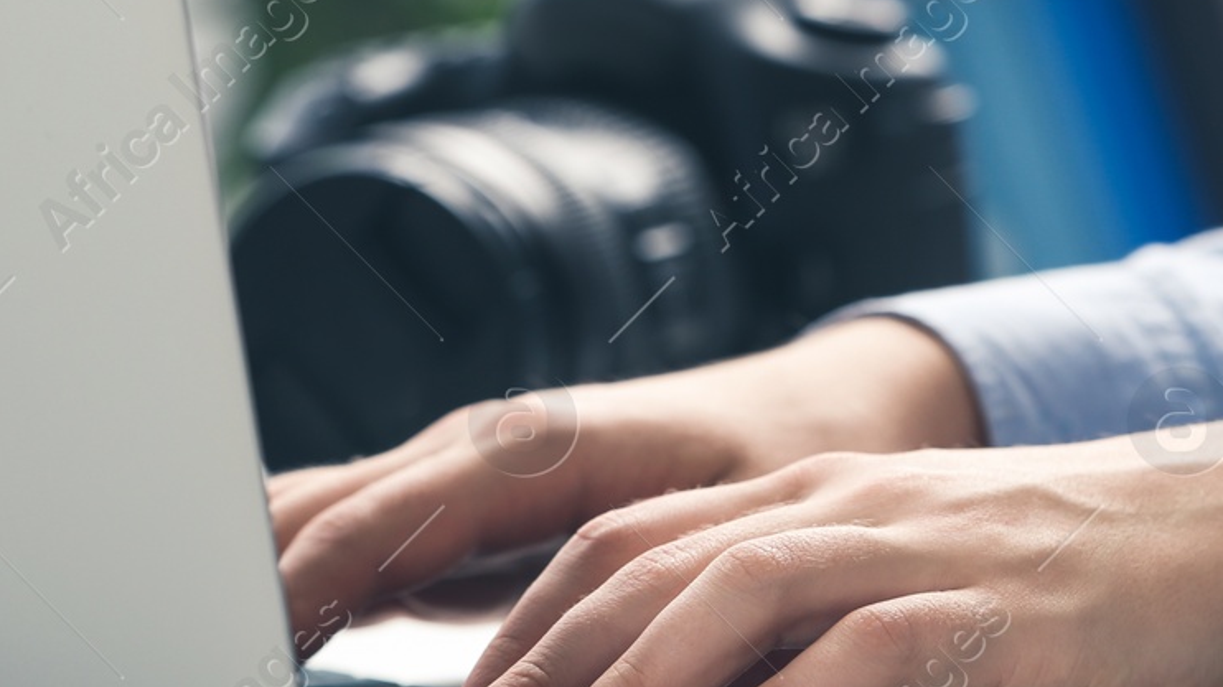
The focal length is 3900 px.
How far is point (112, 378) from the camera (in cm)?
64.5
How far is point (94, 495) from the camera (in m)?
0.65
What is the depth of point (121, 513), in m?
0.65
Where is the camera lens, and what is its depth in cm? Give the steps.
Position in the image: (470, 269)
Edges: (243, 327), (707, 211)
Apparent size = sqrt((707 - 243)^2 + (327 - 211)^2) = 478 px
Actual size ≈ 12.4 cm
Distance = focal length * actual size / apparent size = 3900 * 12.4 / 478 = 101.2 cm
